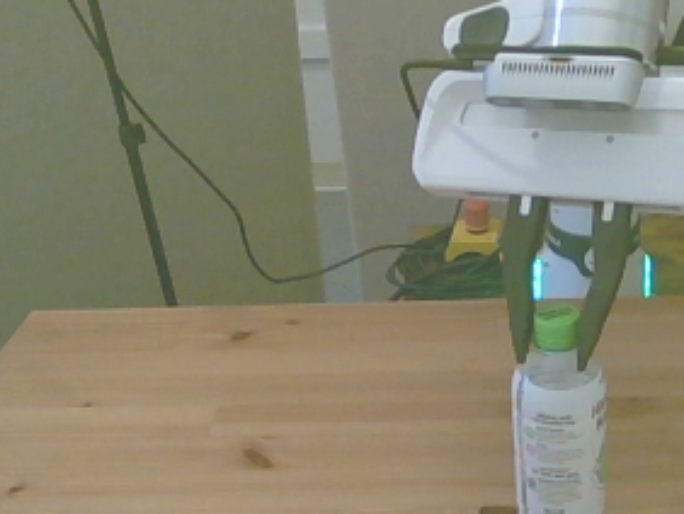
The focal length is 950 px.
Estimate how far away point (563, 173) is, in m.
0.564
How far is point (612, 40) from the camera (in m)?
0.539
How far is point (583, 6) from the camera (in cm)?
53.9
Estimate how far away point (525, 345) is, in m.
0.580
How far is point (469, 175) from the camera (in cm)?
58.4
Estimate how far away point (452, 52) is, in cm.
57.8
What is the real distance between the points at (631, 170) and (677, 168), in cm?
2.6
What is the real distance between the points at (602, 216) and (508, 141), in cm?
7.4
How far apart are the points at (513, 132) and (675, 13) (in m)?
0.158
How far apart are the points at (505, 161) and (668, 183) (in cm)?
9.8
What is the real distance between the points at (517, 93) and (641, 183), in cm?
9.5
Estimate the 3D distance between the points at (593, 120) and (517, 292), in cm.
11.1
